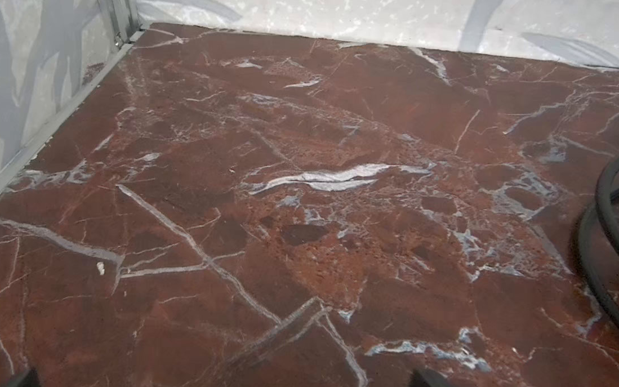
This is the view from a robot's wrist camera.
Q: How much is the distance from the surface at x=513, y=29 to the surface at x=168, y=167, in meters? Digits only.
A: 0.363
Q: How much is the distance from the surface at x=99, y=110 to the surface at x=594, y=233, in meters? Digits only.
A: 0.352
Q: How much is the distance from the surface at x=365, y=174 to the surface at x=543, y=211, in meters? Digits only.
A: 0.106
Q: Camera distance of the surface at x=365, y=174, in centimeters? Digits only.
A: 27.7
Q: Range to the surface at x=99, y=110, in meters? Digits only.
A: 0.292
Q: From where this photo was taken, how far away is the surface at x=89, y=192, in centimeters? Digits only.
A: 23.5
